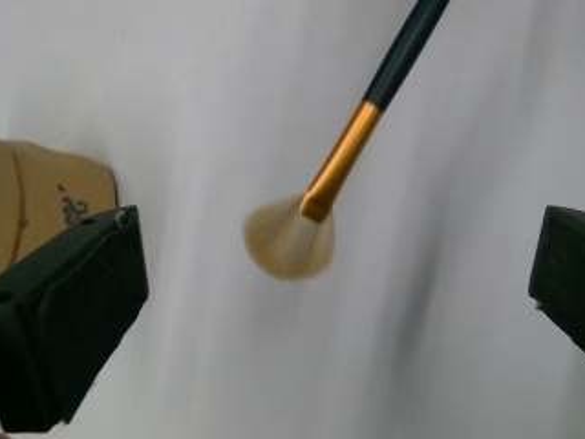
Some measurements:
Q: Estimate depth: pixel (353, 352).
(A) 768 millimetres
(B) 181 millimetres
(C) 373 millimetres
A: B
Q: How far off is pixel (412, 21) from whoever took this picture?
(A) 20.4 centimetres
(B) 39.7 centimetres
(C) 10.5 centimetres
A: C
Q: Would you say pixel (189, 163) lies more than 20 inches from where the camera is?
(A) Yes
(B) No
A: B
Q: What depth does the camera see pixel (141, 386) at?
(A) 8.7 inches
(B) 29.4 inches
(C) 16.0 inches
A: A
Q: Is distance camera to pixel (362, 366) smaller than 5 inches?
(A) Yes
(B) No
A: B
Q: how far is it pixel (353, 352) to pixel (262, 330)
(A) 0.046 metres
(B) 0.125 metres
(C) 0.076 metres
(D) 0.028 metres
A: A
